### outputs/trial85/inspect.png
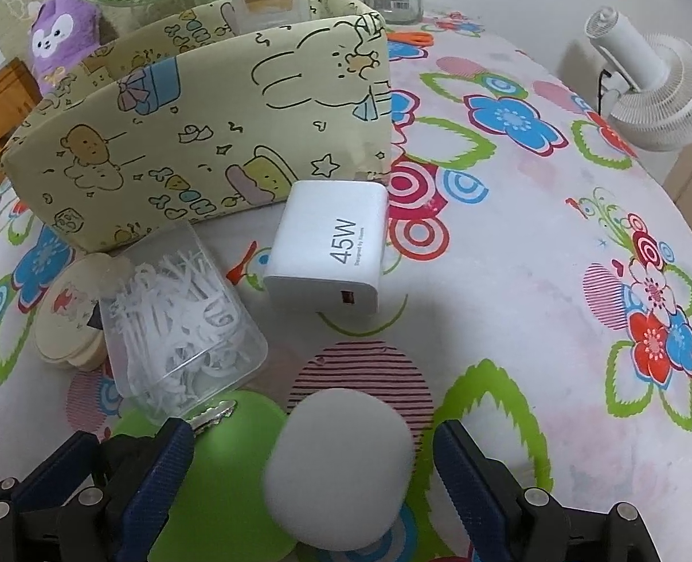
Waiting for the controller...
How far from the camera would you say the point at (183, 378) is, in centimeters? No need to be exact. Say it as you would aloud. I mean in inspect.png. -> twelve centimetres
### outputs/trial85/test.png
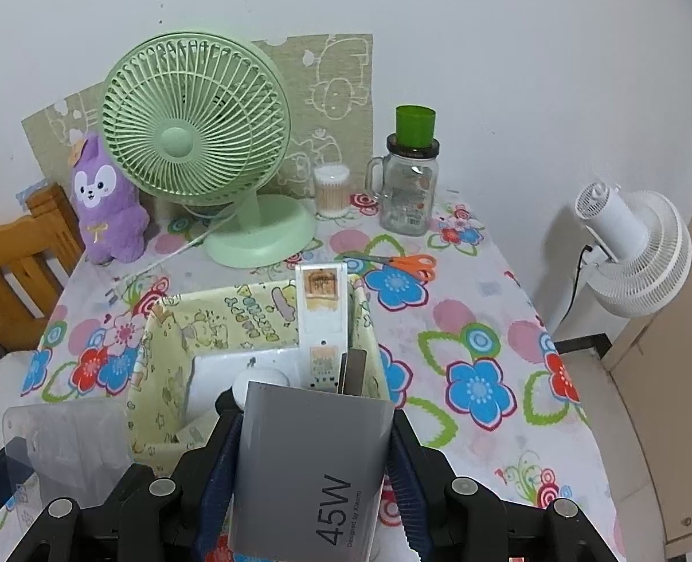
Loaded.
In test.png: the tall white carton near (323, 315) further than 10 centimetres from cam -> yes
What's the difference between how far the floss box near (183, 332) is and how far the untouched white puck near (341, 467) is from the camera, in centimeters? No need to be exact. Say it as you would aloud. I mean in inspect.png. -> three centimetres
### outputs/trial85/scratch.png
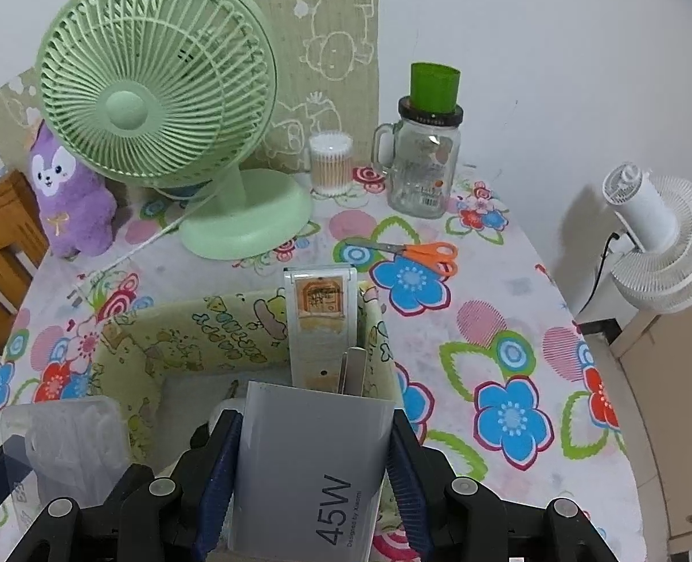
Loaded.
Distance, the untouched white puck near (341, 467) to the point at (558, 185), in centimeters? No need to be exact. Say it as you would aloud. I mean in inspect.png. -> twenty centimetres
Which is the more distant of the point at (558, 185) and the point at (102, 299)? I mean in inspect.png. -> the point at (558, 185)
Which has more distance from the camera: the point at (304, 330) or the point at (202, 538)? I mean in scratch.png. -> the point at (304, 330)
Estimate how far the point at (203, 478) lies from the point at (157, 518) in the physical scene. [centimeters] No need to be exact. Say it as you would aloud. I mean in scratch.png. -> two centimetres
